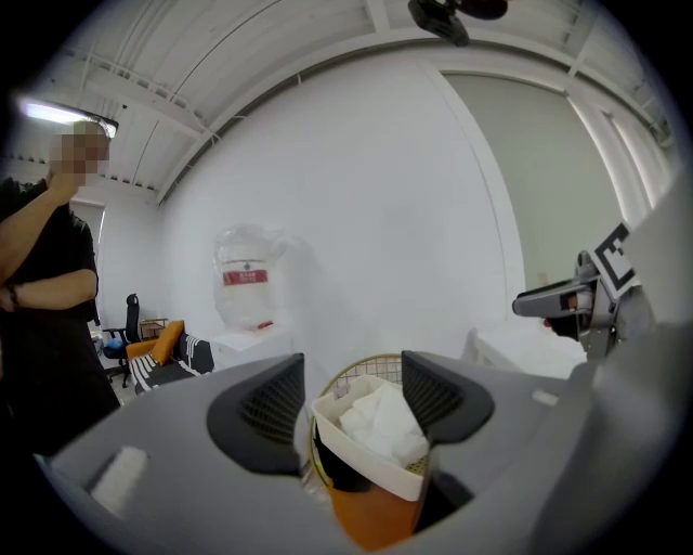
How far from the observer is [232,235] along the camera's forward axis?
22.43 inches

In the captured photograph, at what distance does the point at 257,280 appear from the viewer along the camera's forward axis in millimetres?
632

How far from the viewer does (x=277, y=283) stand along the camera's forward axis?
2.514ft

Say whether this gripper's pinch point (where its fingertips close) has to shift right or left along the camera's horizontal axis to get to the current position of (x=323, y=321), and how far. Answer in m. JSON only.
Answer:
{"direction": "left", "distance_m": 0.126}

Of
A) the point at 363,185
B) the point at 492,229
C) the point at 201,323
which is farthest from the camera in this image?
the point at 201,323

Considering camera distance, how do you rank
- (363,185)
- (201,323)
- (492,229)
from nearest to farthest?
(492,229), (363,185), (201,323)

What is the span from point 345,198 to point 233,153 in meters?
1.240

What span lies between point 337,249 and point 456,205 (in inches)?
20.16

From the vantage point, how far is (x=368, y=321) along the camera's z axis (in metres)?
0.636

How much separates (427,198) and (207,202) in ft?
5.487

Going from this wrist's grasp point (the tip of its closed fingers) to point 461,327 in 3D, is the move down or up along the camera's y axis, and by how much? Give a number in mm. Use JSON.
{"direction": "down", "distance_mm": 139}

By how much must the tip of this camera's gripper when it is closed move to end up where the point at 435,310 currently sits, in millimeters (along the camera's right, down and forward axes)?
(311, 73, 449)

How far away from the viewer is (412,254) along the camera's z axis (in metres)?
0.589

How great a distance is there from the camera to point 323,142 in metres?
0.721

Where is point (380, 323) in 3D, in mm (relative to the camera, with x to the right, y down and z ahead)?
(120, 186, 622)

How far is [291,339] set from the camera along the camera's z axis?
0.726 meters

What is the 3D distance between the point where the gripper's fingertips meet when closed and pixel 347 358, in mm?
628

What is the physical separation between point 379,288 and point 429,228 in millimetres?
302

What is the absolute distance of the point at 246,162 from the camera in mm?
923

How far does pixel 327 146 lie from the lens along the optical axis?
71.2 centimetres

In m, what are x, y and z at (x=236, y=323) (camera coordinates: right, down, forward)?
(-0.464, 0.193, 0.575)

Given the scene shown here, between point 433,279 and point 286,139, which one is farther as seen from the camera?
point 286,139

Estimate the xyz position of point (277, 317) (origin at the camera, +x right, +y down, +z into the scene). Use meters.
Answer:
(-0.362, 0.204, 0.765)

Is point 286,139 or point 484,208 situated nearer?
point 484,208

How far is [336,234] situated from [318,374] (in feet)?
2.139

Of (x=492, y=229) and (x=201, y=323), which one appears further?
(x=201, y=323)

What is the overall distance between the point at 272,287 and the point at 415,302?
0.636 meters
